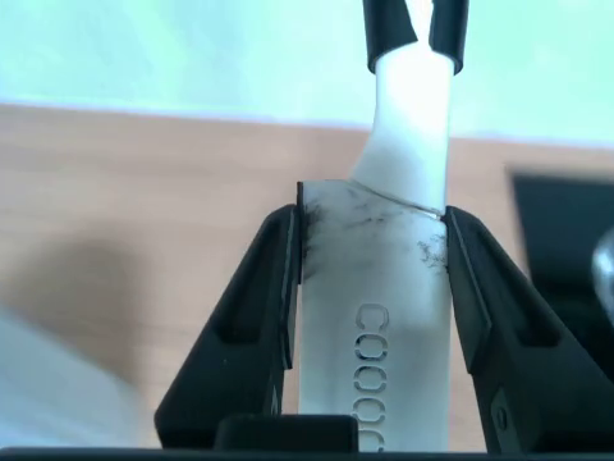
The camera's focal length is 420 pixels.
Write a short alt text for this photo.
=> Gripper holding a scuffed white object
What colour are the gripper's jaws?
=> The gripper's jaws are black.
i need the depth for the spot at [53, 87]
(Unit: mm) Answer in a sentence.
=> The spot at [53, 87] has a depth from the camera of 603mm.
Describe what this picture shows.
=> A black gripper holds a scuffed, pale object with a row of rounded marks on it above a blurry light brown surface, with a pale greenish-blue area at the top.
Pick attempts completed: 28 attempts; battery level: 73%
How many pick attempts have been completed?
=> 28 pick attempts have been completed.
